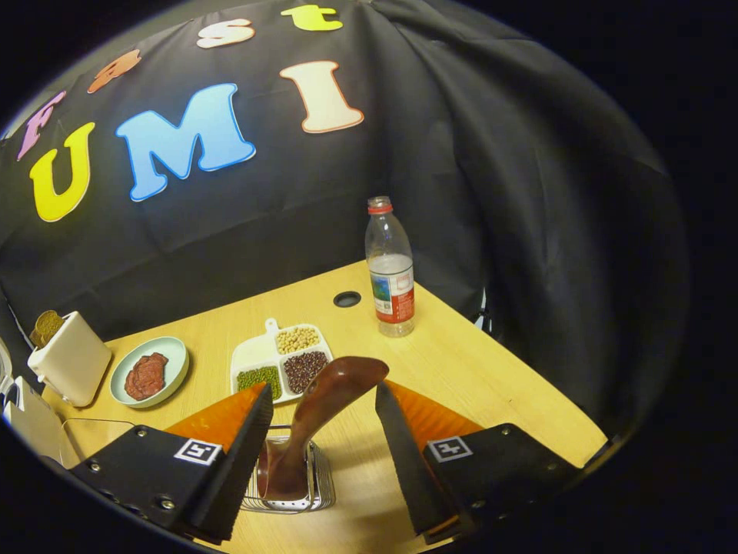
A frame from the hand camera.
farther item, the wooden table at (x=459, y=369) vs the dark wooden spoon at (x=320, y=408) = wooden table
range to the point at (x=256, y=250) (metres) = 0.551
measured depth of the point at (x=470, y=142) (metres) = 0.506
distance camera to the point at (x=194, y=201) (metres) = 0.446
the point at (x=365, y=428) or the point at (x=127, y=316) nearer camera = point at (x=365, y=428)
the point at (x=240, y=430) compared to the point at (x=255, y=198), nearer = point at (x=240, y=430)
